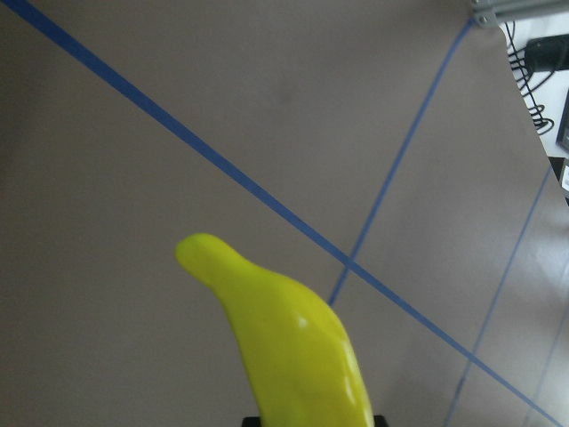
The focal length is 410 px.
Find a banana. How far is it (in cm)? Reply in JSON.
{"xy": [297, 351], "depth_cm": 12.6}
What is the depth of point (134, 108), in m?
0.299
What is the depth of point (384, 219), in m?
0.500
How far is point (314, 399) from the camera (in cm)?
12.3
